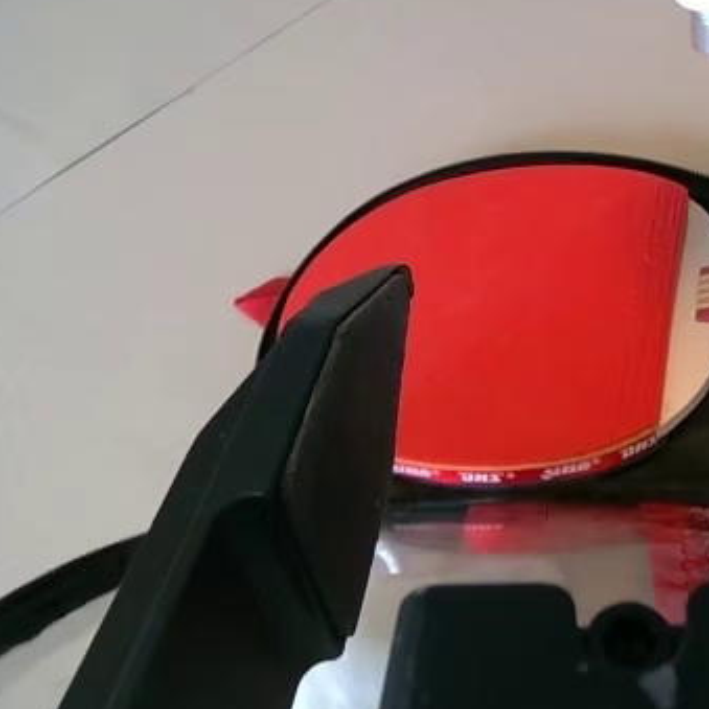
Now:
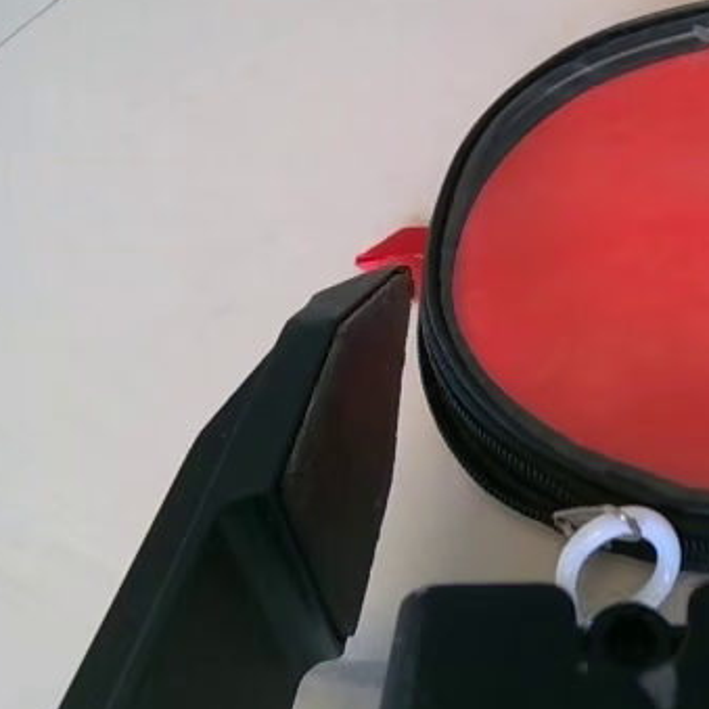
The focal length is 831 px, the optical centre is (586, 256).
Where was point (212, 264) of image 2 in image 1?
hidden
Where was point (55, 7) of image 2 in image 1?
[251, 52]
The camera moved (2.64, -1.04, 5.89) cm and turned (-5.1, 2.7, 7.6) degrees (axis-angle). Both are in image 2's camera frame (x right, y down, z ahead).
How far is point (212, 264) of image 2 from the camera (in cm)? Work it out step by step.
In image 1: hidden, so can't triangulate
Depth by eye ≈ 28.5 cm
